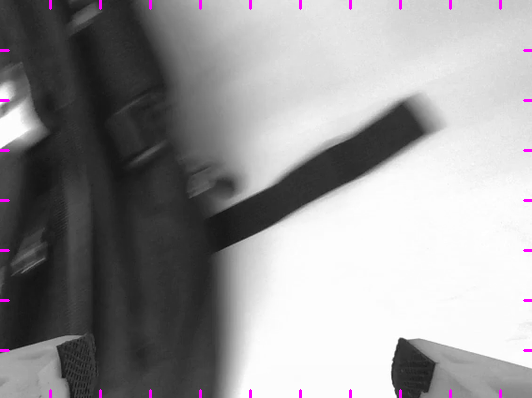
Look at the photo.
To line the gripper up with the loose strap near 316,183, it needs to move 4.5 centimeters to the right.
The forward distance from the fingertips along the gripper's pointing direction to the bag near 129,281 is 8.7 centimeters.
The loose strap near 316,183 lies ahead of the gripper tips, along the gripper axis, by 14.7 centimeters.
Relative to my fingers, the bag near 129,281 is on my left.
